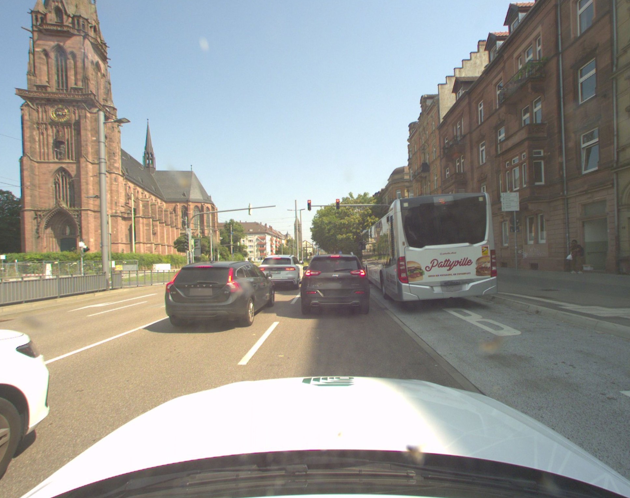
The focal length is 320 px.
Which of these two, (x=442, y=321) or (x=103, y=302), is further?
(x=103, y=302)

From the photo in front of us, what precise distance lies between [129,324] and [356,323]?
5.46 metres

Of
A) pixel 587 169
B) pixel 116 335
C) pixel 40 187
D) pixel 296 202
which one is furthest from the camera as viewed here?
pixel 40 187

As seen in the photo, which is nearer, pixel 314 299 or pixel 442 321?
pixel 442 321

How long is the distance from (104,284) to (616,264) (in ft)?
79.3

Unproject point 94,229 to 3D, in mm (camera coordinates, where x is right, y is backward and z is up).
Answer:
(-41394, -60992, 3597)

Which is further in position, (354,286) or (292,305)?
(292,305)

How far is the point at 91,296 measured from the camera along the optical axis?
14561 millimetres

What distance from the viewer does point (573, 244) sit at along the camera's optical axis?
1585 cm

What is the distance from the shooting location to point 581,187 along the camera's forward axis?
53.4 ft

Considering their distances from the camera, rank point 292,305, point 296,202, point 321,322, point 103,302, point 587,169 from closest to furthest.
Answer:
point 321,322 < point 292,305 < point 103,302 < point 587,169 < point 296,202

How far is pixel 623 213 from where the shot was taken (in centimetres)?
1396

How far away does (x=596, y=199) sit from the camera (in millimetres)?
15417

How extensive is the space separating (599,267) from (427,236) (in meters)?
14.8

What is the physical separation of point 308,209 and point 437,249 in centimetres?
1797

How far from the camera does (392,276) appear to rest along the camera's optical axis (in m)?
8.31

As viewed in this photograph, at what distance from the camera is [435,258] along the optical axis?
8.01 m

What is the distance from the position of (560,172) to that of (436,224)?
1461cm

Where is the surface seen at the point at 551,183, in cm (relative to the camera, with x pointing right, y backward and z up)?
(1375, -1809, 374)

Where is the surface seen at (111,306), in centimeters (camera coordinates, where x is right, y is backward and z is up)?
(-733, -1162, -208)

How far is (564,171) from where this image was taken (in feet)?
56.7

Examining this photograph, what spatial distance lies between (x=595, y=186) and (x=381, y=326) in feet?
50.9

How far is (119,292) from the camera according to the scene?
639 inches
